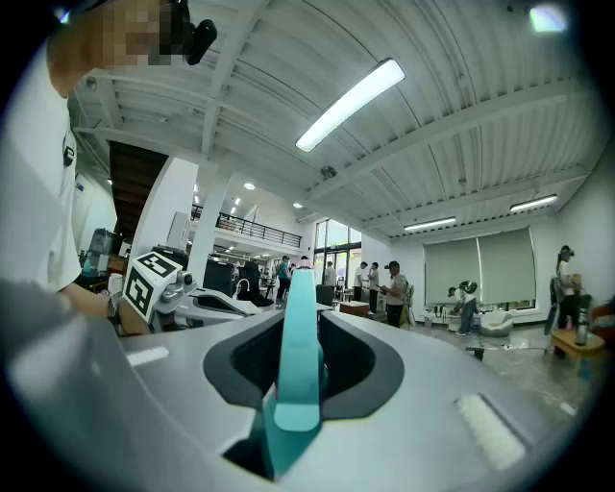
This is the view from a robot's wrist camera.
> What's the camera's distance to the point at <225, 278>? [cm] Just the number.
219.3
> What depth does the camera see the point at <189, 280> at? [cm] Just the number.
22.7
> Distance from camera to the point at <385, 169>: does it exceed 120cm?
yes
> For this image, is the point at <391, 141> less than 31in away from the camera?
no
